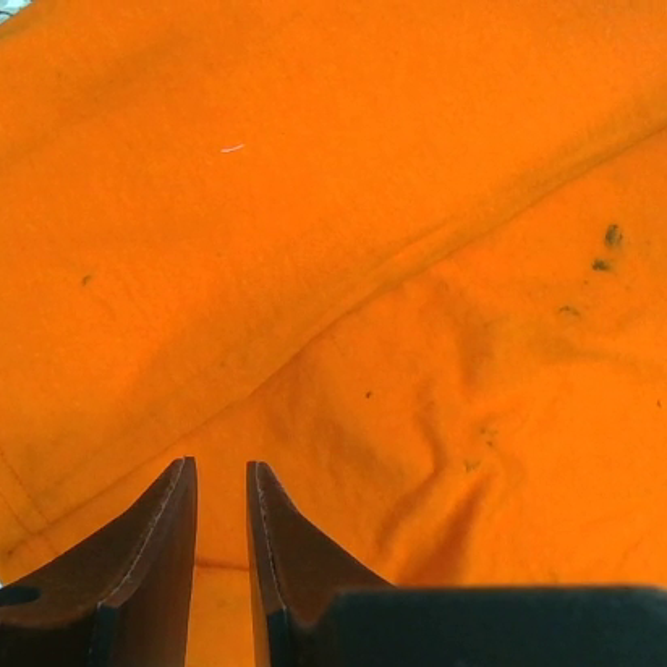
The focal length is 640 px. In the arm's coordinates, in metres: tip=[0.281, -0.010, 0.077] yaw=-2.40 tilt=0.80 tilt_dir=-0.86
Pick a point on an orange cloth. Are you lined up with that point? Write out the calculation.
Orange cloth: pixel (413, 254)
Spot straight below the gripper: (220, 441)
Error right in the picture ~ 0.061 m
Error up in the picture ~ 0.059 m
Picture right, in the arm's axes = (cos(yaw), sin(yaw)) = (cos(-2.40), sin(-2.40)) = (-0.737, -0.675)
Picture up, in the arm's axes = (-sin(yaw), cos(yaw)) = (0.675, -0.737)
Move = error right * picture right + error up * picture up = 0.061 * (-0.737, -0.675) + 0.059 * (0.675, -0.737) = (-0.005, -0.085) m
Target = tip + move = (0.281, -0.010) + (-0.005, -0.085) = (0.276, -0.095) m
Length of the move = sqrt((-0.005)**2 + (-0.085)**2) = 0.085 m
Lined up (within 0.02 m)? 0.085 >= 0.02, so no
